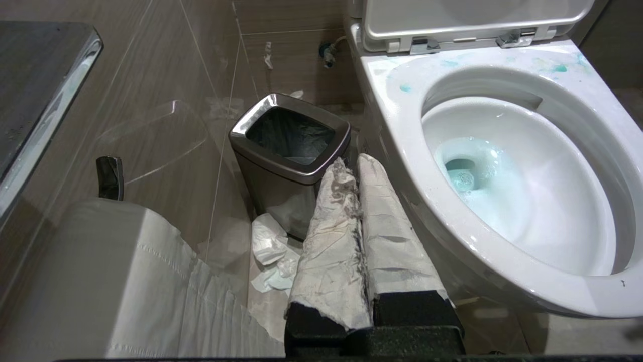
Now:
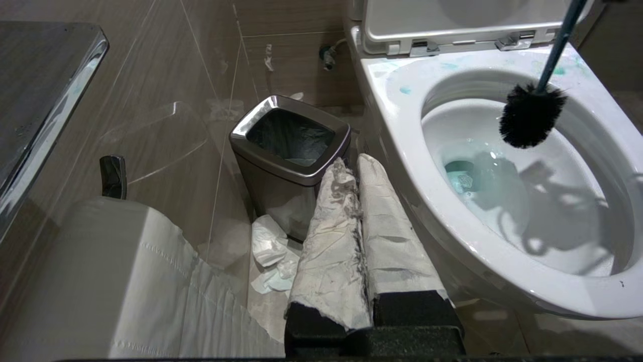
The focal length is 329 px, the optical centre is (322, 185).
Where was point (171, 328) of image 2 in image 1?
[169, 330]
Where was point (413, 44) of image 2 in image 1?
[413, 42]
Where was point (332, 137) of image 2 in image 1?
[332, 135]
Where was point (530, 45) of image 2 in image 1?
[531, 42]
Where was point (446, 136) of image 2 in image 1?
[447, 134]
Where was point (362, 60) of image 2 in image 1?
[362, 58]
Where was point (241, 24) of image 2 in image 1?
[241, 22]
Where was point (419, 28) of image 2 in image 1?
[419, 26]
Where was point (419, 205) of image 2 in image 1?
[419, 204]
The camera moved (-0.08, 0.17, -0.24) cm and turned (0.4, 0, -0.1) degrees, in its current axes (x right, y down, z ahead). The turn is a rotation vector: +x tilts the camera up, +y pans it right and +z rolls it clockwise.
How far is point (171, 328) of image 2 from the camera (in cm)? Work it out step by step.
Match in image 1: (169, 330)
Lens distortion: small
Corrected for the turn = (169, 330) rotated by (-0.4, 0, 0.1) degrees = (168, 332)
Disparity in y = 332 − 328 = 4 px, too small to triangulate
Depth by eye ≈ 22.1 cm
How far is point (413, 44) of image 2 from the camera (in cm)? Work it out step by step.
Match in image 1: (413, 42)
Lens distortion: small
Corrected for the turn = (413, 42) rotated by (-0.4, 0, 0.1) degrees = (413, 45)
Disparity in y = 45 − 44 = 1 px, too small to triangulate
Depth by eye ≈ 60.8 cm
